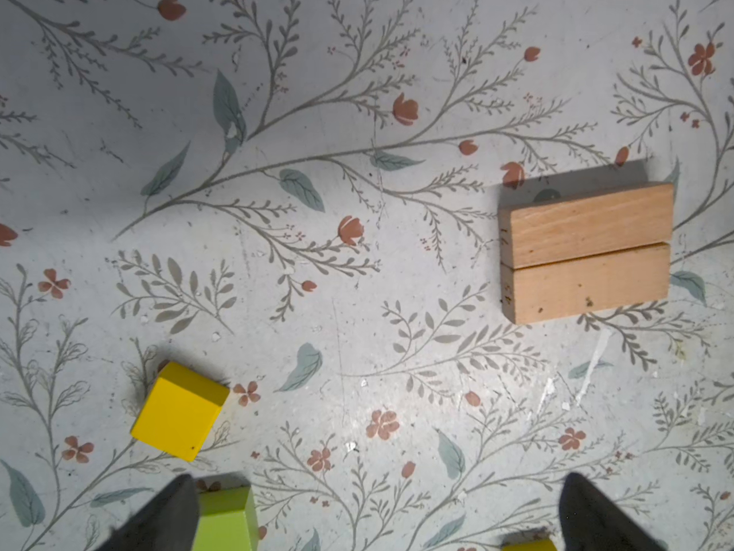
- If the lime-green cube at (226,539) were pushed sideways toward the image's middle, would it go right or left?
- right
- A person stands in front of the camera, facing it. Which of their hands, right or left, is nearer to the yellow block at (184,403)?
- right
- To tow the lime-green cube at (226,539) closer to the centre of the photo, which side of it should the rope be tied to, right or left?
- right
